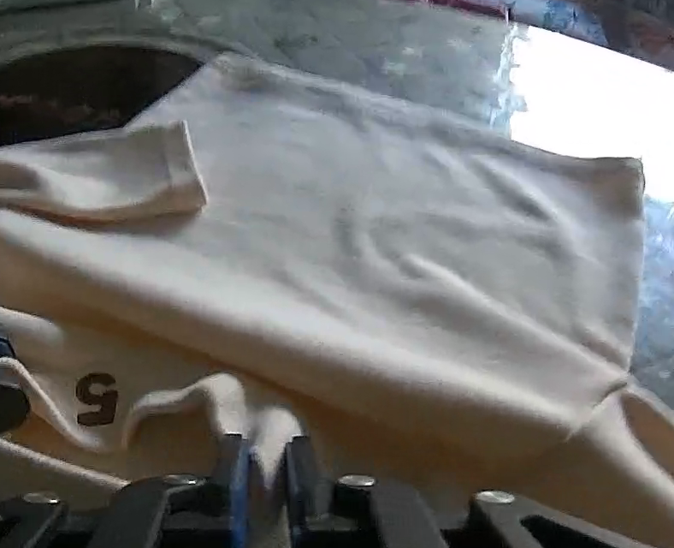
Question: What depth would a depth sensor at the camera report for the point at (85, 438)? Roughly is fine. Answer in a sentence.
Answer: The point at (85, 438) sits 167 millimetres from the camera.

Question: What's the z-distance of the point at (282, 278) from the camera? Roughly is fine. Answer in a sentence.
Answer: The point at (282, 278) has a depth from the camera of 252 millimetres.

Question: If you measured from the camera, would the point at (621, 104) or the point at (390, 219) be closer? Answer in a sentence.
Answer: Of the point at (621, 104) and the point at (390, 219), the one in front from the camera's view is the point at (390, 219).

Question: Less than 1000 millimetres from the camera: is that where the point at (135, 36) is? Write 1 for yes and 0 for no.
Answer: 1

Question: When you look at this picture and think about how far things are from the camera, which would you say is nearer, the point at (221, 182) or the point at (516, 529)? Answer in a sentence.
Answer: In this photo, of the point at (221, 182) and the point at (516, 529), the one closer to the camera is the point at (516, 529).

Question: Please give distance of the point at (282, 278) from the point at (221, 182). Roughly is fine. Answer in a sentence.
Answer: The segment joining the point at (282, 278) and the point at (221, 182) has a length of 77 millimetres.

